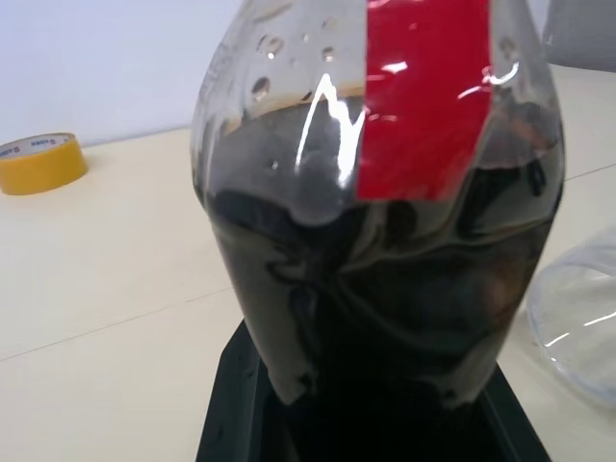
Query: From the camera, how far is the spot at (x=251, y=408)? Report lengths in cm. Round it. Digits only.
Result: 6
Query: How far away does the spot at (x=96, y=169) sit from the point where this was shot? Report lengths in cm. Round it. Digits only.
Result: 43
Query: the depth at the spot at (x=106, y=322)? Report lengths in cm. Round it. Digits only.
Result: 21
